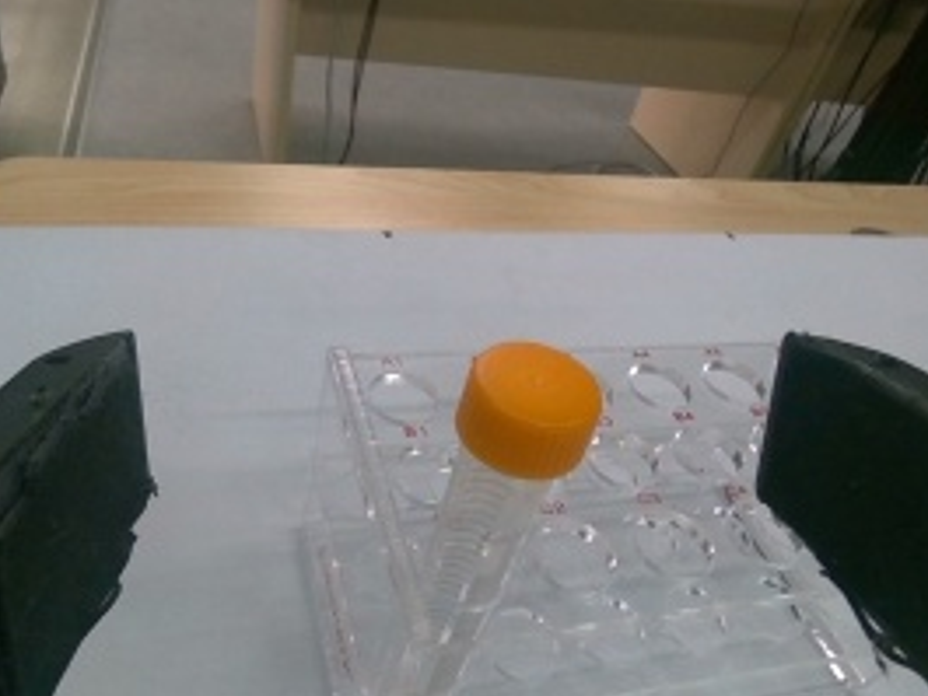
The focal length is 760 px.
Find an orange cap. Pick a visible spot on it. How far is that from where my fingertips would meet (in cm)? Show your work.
Where the fingertips would meet: pixel (441, 373), depth: about 11.2 cm
Orange cap: pixel (530, 393), depth: about 11.4 cm
Forward = object depth - fingertip depth = 11.4 - 11.2 = 0.2 cm
Right of the fingertips: about 1.4 cm
Down from the fingertips: about 0.3 cm
Distance = sqrt(forward^2 + right^2 + down^2) = sqrt(0.2^2 + 1.4^2 + 0.3^2) = 1.4 cm
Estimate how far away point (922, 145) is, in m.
1.372
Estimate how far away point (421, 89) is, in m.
2.299
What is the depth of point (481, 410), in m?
0.114
